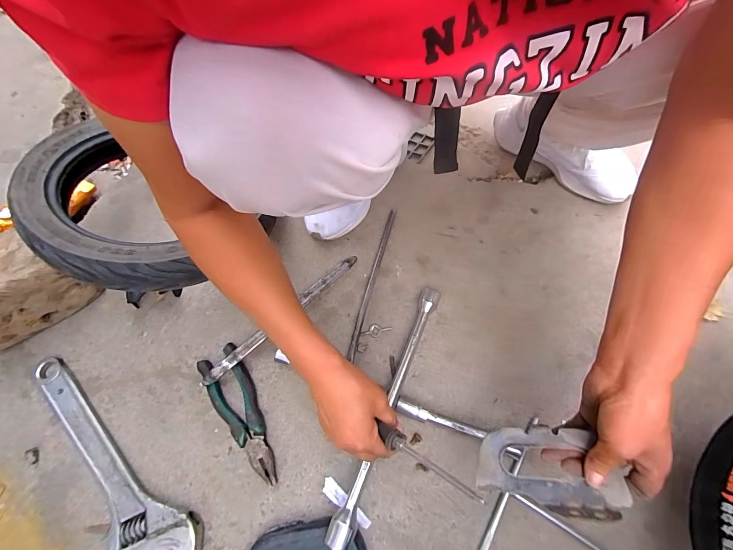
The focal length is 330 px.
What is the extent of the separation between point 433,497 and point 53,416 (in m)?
0.529

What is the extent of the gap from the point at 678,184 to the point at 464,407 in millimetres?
345

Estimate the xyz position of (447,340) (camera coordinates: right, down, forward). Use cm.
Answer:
(12.3, 9.9, 50.1)

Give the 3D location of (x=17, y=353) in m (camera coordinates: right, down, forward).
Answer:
(-0.515, 0.116, 0.488)

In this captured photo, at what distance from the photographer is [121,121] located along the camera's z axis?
0.755 ft

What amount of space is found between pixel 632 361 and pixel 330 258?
0.412 metres

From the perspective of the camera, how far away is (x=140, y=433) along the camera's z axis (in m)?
0.449

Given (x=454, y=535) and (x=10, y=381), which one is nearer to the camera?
(x=454, y=535)

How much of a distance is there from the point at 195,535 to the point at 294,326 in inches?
11.29

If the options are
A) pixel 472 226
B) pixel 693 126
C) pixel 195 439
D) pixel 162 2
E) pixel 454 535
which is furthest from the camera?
pixel 472 226

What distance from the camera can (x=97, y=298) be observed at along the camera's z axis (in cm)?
52.9

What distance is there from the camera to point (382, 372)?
0.483 metres

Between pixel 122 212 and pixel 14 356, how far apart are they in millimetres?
267

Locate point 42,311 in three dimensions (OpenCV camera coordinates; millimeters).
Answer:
(-470, 52, 481)

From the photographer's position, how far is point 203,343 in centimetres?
49.9

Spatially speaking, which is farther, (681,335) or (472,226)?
(472,226)

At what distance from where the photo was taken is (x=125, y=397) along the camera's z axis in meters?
0.467

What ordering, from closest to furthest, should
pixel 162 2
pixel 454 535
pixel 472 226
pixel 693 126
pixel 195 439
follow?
1. pixel 162 2
2. pixel 693 126
3. pixel 454 535
4. pixel 195 439
5. pixel 472 226

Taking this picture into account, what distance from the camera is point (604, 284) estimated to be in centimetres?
51.9

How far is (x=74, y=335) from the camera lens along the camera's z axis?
0.509m

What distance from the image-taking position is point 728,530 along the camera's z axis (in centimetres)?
32.0

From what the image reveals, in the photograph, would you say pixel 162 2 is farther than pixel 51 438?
No

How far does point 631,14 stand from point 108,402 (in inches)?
26.13
